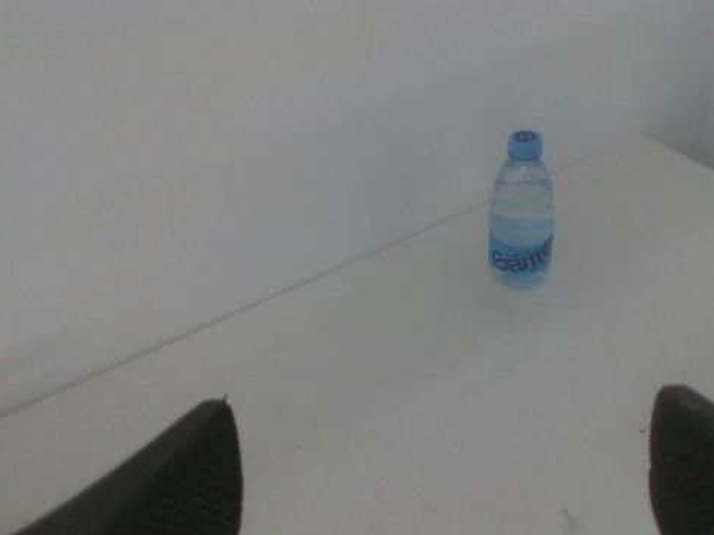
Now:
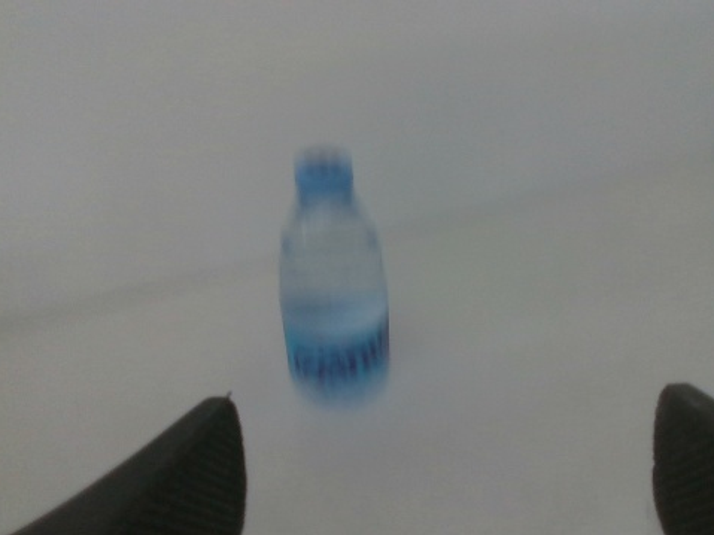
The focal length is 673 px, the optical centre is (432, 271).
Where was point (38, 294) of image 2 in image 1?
[91, 352]
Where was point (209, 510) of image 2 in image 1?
on the gripper
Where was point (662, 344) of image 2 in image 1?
[589, 348]
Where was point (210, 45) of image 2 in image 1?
[204, 145]
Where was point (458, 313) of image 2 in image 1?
[430, 331]
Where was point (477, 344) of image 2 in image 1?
[446, 361]
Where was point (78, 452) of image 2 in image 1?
hidden
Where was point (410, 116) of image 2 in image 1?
[375, 160]
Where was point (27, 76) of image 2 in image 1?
[62, 202]
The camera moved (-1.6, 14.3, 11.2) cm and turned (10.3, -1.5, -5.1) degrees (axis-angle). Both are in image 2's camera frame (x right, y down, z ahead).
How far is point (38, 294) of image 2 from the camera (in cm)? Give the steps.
Match in image 1: (91, 352)
Lens distortion: small
Without the rotation = (91, 352) rotated by (-10.3, 1.5, 5.1) degrees = (90, 446)
Shift in y = 446 - 294 = 152 px
Pixels from centre = 446 - 271 = 175 px
Depth = (focal length * move down - pixels from centre * move ahead) / shift = (673 * 14.3 - 175 * 11.2) / 152 = (9623.9 - 1960) / 152 = 7663.9 / 152 = 50.4 cm
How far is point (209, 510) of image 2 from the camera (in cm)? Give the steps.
Match in image 1: it moves with the camera, so can't triangulate
Depth ~ 10.2 cm
